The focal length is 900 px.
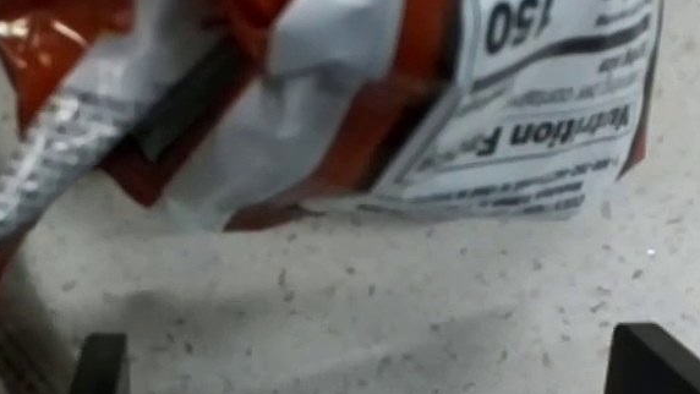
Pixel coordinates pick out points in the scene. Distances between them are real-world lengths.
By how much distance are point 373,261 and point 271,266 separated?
20 mm

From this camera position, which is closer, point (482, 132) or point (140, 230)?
point (482, 132)

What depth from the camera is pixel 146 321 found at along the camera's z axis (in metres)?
0.176

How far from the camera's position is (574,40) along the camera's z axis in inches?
4.71

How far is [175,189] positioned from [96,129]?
0.018 meters

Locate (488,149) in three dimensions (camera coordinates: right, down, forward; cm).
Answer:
(1.8, -0.6, 12.6)

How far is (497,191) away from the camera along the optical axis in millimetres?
133

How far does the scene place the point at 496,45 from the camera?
0.112 metres

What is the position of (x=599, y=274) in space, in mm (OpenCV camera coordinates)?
(48, 16, 186)

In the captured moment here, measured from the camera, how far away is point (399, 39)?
105 millimetres

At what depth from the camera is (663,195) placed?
181mm

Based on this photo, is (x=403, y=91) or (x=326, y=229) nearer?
(x=403, y=91)

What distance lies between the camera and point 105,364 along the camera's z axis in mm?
137

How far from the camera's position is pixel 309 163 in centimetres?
11.7

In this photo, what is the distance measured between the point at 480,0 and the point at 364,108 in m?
0.017

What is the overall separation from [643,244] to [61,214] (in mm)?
112

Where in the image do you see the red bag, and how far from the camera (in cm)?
(316, 3), 10.1 cm

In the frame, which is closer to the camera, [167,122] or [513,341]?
[167,122]
